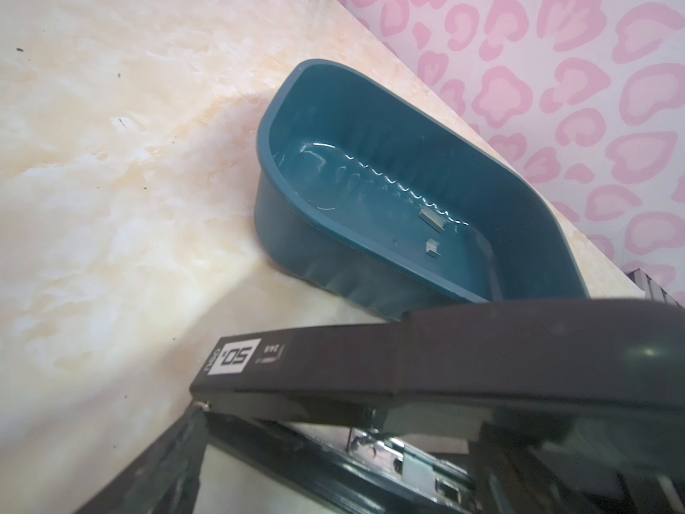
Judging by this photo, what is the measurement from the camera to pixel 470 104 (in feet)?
1.735

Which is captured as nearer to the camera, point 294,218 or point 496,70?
point 294,218

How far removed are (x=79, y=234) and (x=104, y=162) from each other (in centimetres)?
4.9

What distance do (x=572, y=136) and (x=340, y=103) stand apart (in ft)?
1.446

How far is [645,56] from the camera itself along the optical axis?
0.398 meters

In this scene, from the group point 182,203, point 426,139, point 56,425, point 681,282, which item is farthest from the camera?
point 681,282

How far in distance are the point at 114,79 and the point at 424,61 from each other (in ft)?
1.660

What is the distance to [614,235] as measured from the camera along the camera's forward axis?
0.500 metres

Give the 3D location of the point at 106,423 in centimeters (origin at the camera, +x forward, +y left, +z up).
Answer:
(11.6, 9.5, -6.3)

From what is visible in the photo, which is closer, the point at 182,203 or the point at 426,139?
the point at 182,203

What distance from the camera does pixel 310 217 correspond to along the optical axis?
0.422 feet

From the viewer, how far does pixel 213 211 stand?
0.610ft

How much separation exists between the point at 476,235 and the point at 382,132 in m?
0.134

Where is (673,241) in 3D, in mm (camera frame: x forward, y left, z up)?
(463, -507, 23)

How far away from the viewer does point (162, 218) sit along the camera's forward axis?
0.553ft

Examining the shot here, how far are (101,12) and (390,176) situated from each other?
274mm

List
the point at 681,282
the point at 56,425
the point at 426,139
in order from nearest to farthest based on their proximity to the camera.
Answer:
1. the point at 56,425
2. the point at 426,139
3. the point at 681,282

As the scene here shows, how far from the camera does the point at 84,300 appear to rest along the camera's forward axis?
0.132m

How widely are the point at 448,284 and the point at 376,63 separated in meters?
0.415

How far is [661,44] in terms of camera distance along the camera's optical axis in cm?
38.6

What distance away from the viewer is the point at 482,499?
8.6cm

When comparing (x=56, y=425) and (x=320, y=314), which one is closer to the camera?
(x=56, y=425)

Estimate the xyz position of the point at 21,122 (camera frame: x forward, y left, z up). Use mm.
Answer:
(159, 181, 71)
